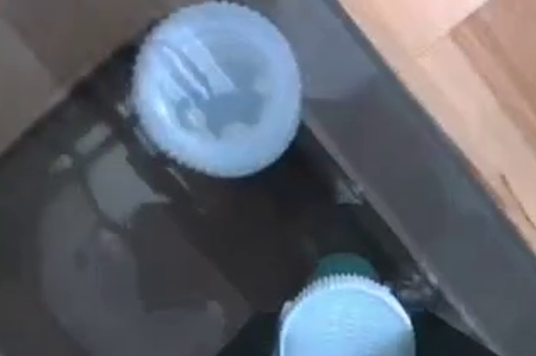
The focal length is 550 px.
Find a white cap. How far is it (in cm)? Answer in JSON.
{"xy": [217, 90], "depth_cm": 10.9}
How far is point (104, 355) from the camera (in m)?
0.181
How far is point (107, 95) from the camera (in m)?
0.168
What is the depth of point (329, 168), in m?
0.172
